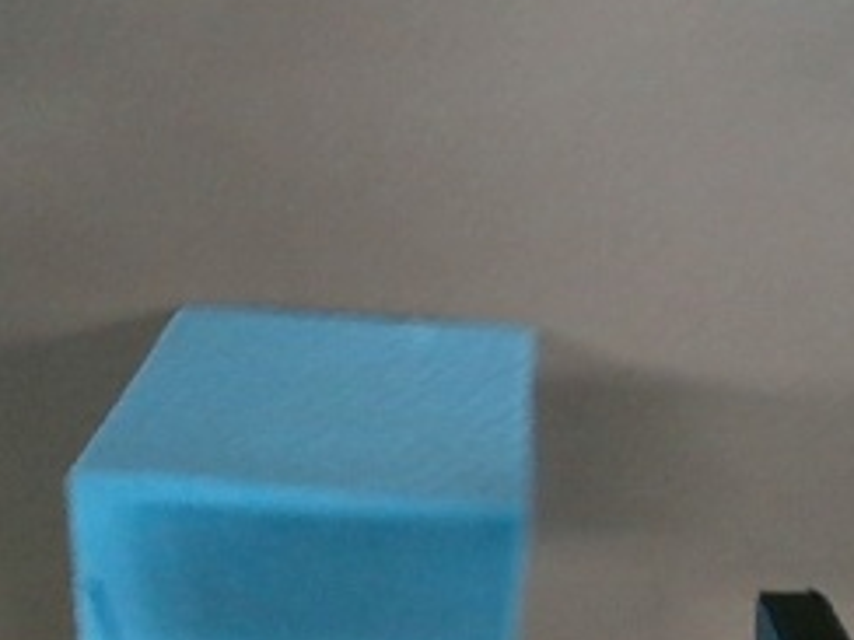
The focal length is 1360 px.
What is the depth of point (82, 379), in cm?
22.5
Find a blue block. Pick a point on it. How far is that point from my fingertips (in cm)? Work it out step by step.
Where the fingertips would meet: at (360, 624), depth: about 16.4 cm
Blue block: at (306, 491), depth: about 16.8 cm
Forward = object depth - fingertip depth = 16.8 - 16.4 = 0.4 cm
Right of the fingertips: about -0.7 cm
Down from the fingertips: about -1.5 cm
Total distance = sqrt(forward^2 + right^2 + down^2) = sqrt(0.4^2 + (-0.7)^2 + (-1.5)^2) = 1.7 cm
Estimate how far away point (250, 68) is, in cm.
21.4
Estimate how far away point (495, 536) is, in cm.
16.8
